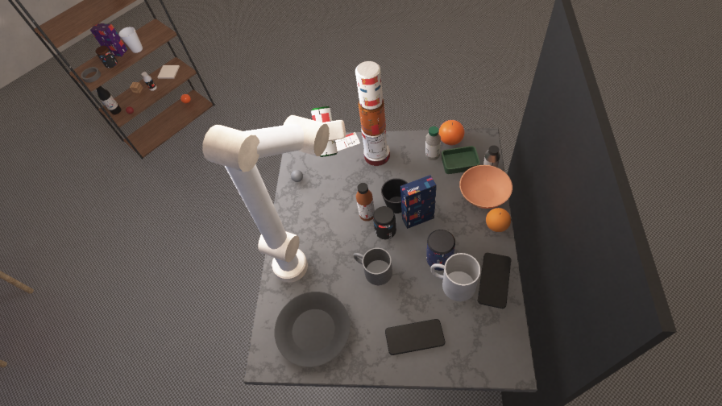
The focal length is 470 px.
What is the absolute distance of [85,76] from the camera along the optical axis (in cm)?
251.0

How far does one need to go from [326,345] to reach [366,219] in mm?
387

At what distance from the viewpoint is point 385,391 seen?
6.689 feet

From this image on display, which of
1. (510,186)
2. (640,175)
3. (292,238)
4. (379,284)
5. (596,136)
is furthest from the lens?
(640,175)

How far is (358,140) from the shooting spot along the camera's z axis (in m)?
1.594

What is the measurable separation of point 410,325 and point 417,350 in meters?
0.067

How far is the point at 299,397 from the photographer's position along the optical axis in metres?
2.062

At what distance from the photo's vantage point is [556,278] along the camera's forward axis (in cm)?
120.4

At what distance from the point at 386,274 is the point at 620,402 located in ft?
4.458

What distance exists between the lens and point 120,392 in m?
2.151

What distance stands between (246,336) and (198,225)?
0.725m

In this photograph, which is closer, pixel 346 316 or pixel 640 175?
pixel 346 316

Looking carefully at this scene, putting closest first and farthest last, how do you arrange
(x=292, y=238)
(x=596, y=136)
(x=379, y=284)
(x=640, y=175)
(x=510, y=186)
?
(x=596, y=136) < (x=292, y=238) < (x=379, y=284) < (x=510, y=186) < (x=640, y=175)

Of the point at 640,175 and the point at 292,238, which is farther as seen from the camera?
the point at 640,175

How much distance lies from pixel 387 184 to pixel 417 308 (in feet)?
1.225

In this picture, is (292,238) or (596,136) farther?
(292,238)

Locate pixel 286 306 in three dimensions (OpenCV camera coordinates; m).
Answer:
(-0.203, 0.282, 1.273)

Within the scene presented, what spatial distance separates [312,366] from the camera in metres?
1.179

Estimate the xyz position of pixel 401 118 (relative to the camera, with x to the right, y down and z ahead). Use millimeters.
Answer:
(251, -520, 2885)

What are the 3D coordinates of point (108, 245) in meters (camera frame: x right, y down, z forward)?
(-1.402, 0.235, 2.595)

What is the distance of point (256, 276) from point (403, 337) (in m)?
1.354

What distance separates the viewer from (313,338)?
123.6 cm

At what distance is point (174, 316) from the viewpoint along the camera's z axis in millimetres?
2326
